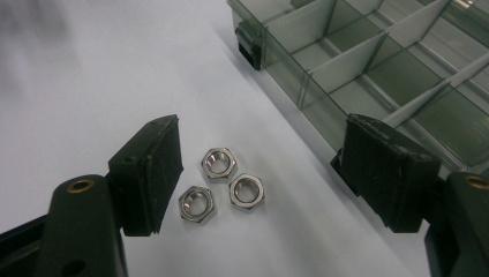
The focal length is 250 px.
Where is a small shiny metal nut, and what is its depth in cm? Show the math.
Location: (218, 157)
Edges: (201, 163), (235, 163)
Size in the image = 235 - 201 = 34 px
True size ≈ 2.3 cm
Depth = focal length * true size / size in the image = 250 * 2.3 / 34 = 16.9 cm
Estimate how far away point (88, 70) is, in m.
0.215
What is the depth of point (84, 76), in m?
0.212
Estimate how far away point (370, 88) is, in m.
0.192
